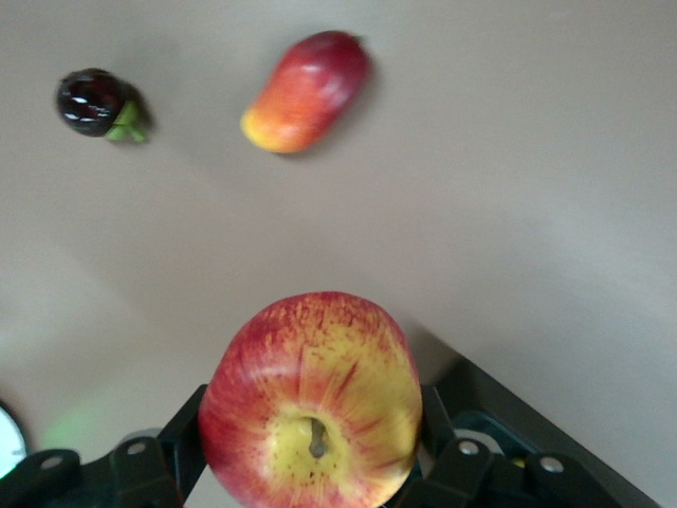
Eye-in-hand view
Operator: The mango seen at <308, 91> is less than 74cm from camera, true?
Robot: yep
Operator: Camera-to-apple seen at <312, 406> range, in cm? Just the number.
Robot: 10.9
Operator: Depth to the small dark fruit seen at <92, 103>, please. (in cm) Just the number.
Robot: 35.2
